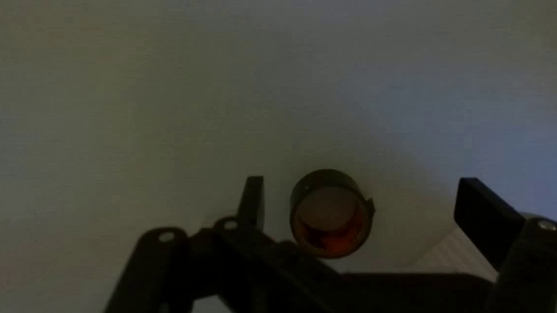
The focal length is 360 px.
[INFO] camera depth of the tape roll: 233 mm
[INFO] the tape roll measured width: 49 mm
